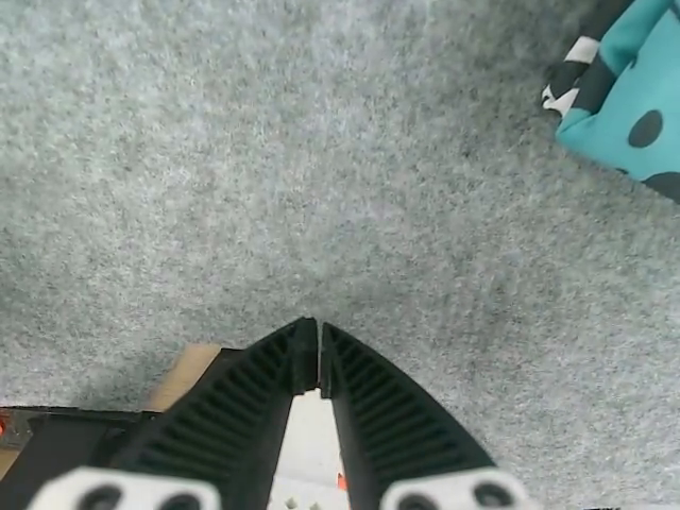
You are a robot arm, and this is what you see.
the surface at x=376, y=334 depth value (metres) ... 0.226
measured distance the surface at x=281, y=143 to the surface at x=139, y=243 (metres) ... 0.079
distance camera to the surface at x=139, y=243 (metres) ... 0.207
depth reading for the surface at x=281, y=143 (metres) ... 0.182
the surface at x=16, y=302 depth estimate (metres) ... 0.226
